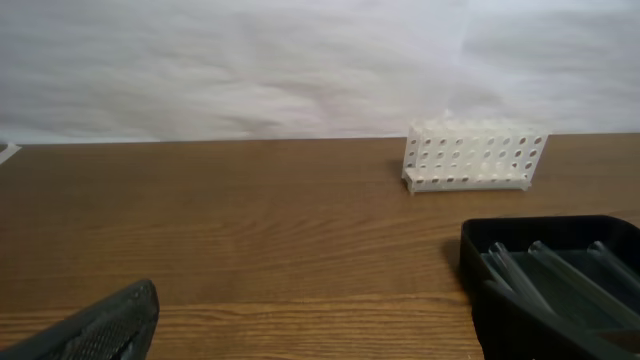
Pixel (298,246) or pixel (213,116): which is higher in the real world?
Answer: It's pixel (213,116).
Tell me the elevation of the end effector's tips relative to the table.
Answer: The drop is 17.4 cm.
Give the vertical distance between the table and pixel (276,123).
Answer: Its height is 3.3 cm.
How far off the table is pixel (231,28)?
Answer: Its height is 20.0 cm.
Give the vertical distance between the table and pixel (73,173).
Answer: Its height is 0.0 cm.
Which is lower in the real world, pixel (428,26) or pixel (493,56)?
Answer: Pixel (493,56) is lower.
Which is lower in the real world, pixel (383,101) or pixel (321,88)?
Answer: It's pixel (383,101).
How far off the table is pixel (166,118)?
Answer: It's 4.8 cm up.
